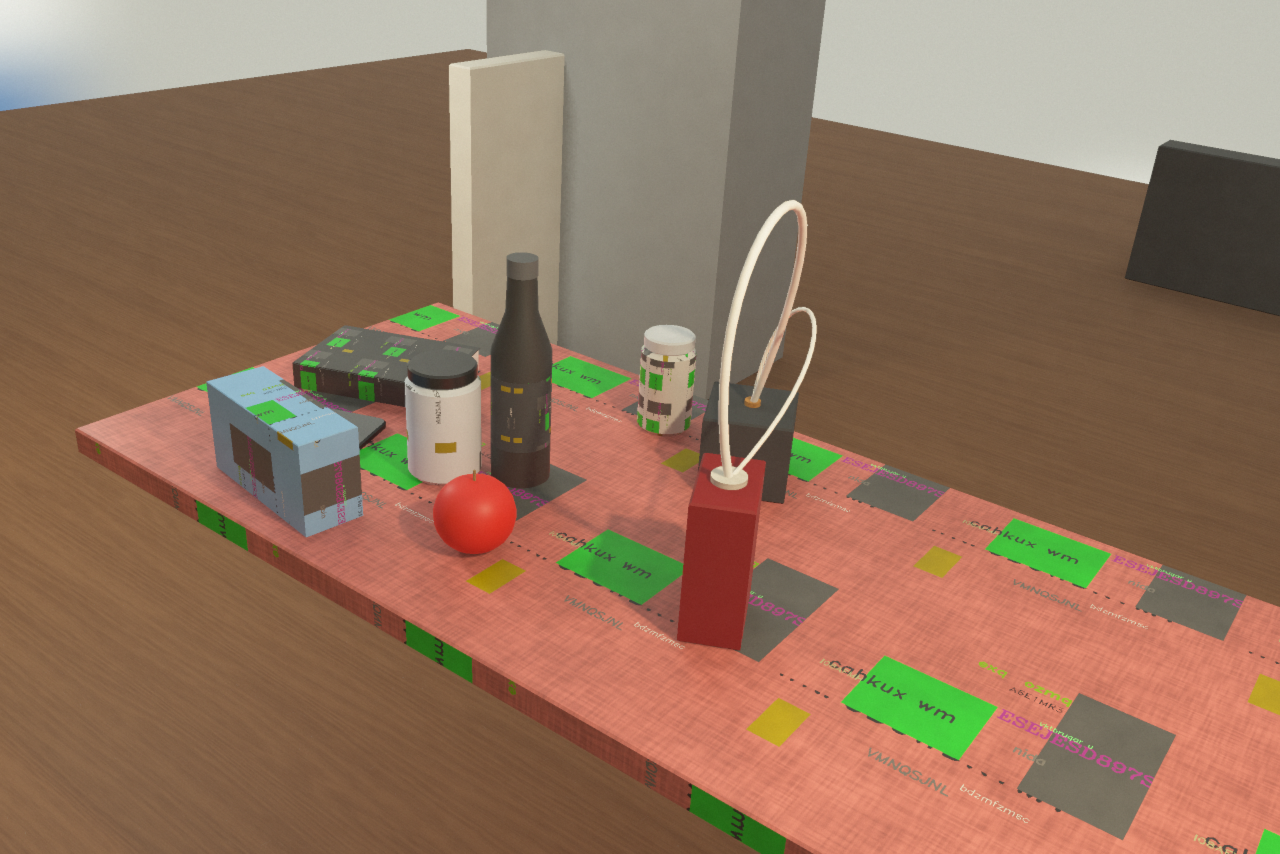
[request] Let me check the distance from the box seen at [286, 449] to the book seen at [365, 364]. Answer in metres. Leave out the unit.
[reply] 0.309
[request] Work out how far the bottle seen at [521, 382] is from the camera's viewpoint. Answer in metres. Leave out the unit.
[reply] 1.106
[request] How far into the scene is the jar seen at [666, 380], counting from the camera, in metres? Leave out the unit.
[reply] 1.240
